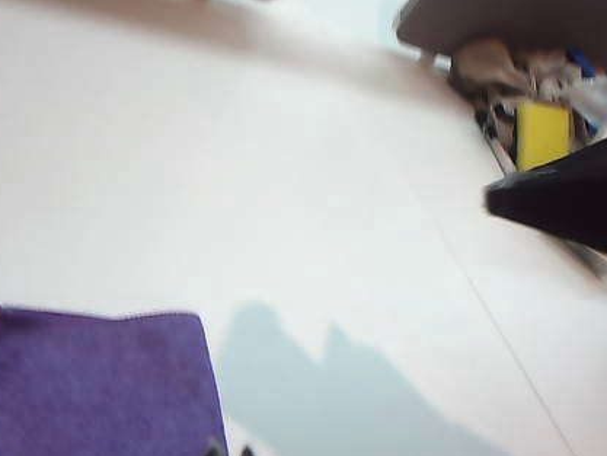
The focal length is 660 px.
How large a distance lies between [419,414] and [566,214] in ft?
1.072

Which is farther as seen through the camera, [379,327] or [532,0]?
[532,0]

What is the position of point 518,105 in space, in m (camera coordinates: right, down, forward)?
(0.307, -0.175, 0.946)

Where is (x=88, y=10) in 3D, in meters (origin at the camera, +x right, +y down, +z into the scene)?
(-0.214, -0.216, 0.650)

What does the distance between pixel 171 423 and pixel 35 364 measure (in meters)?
0.086

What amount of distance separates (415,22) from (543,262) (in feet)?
1.278

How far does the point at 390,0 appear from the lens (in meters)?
1.140

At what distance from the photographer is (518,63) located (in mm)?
1033

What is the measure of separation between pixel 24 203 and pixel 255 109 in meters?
0.296

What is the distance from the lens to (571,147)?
94.7 centimetres

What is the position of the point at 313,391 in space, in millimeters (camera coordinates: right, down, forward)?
(8, 122, 497)

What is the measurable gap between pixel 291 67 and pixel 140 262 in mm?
400

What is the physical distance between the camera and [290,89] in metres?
0.766

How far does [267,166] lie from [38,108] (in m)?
0.215

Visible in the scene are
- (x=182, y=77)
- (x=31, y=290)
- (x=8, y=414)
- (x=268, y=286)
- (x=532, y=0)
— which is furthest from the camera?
(x=532, y=0)

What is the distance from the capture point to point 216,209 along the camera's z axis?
567mm

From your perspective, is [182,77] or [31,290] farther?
[182,77]

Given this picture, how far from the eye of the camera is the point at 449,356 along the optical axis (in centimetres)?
60.8

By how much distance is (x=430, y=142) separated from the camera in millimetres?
872

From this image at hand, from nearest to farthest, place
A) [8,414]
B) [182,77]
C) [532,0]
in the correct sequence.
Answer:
[8,414]
[182,77]
[532,0]

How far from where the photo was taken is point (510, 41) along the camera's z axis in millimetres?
1021

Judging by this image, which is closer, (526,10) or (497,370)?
(497,370)

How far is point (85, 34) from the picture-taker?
62.4 centimetres
